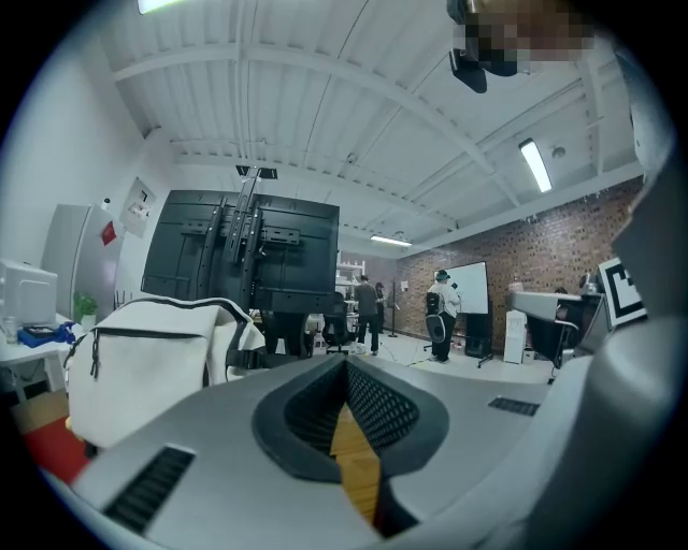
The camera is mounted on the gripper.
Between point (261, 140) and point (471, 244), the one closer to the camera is point (261, 140).
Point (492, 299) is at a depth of 8.3 feet.
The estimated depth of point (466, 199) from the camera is 8.3 feet.
